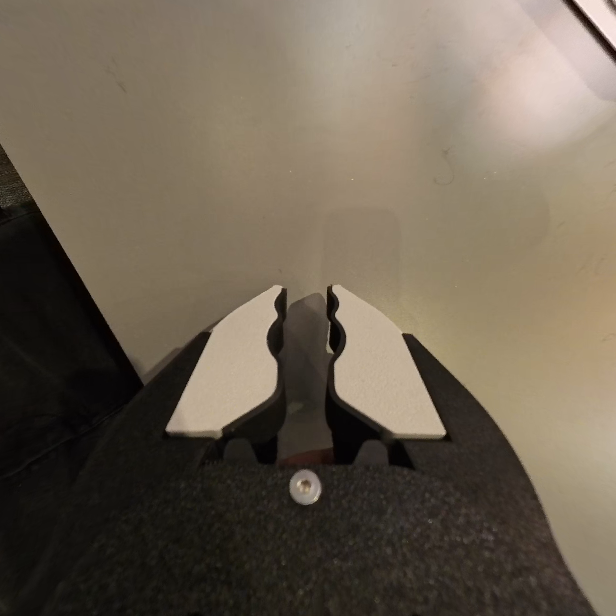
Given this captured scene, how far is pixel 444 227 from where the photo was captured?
0.591 feet

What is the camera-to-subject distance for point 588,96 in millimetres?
240

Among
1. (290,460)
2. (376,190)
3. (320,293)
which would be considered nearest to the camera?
(290,460)

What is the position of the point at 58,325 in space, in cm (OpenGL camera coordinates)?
(-22.9, -1.6, -23.8)

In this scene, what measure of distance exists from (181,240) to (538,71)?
344 millimetres

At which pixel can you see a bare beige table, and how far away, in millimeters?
(300, 133), 176 millimeters

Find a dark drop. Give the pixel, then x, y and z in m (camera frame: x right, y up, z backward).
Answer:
(40, 300), at (-0.249, 0.007, -0.240)

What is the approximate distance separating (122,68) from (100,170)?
0.246ft

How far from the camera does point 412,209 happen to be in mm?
179

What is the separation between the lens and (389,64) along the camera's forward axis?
0.672 ft

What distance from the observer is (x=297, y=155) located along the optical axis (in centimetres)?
17.2

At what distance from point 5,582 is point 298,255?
0.316 metres

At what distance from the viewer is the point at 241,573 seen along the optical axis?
1.55 inches

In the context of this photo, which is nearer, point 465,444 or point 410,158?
point 465,444

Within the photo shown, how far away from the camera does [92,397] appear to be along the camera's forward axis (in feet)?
0.754

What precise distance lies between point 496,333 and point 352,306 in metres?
0.122

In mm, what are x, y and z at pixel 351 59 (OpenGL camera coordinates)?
(33, 191, -199)

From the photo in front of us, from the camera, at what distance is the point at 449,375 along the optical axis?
0.255 ft
